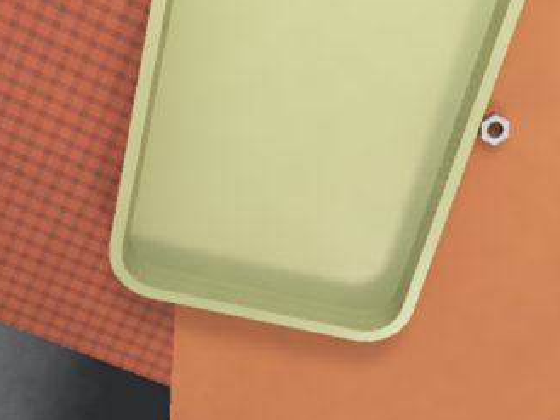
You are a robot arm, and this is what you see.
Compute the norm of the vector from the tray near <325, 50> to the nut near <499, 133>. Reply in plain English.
Roughly 11.4 centimeters.
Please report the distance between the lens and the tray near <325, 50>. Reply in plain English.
Roughly 41.9 centimeters.
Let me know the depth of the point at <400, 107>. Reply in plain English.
Roughly 43.0 centimeters from the viewpoint.
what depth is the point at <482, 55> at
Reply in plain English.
The camera is 40.7 centimeters from the point at <482, 55>.
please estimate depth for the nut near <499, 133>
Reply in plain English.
Its depth is about 43.2 centimeters.
